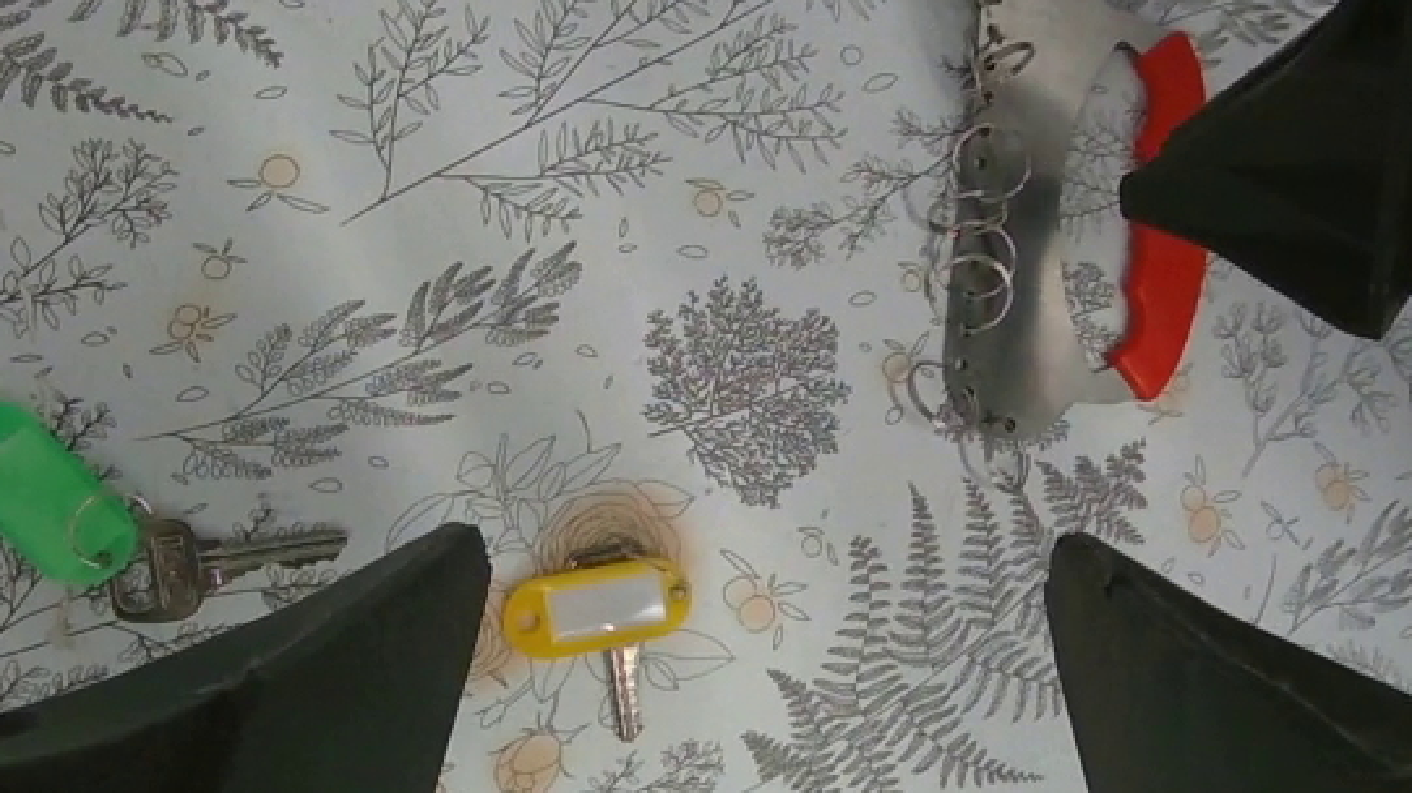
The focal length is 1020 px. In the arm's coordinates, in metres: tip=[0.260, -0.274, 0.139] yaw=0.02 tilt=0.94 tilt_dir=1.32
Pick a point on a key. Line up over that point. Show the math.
Key: at (184, 567)
Where the gripper would land: (594, 504)
Offset right in the image ≈ -0.097 m
Offset up in the image ≈ -0.013 m
Image right, in the arm's axes = (cos(yaw), sin(yaw)) = (cos(0.02), sin(0.02)) = (1.000, 0.020)
Image up, in the arm's axes = (-sin(yaw), cos(yaw)) = (-0.020, 1.000)
Move = offset right · image right + offset up · image up = -0.097 · (1.000, 0.020) + (-0.013) · (-0.020, 1.000) = (-0.097, -0.015) m
Goal = tip + move = (0.260, -0.274) + (-0.097, -0.015) = (0.163, -0.289) m
Distance to move = √((-0.097)² + (-0.015)²) = 0.098 m
Already lined up (within 0.02 m)? 0.098 ≥ 0.02, so no
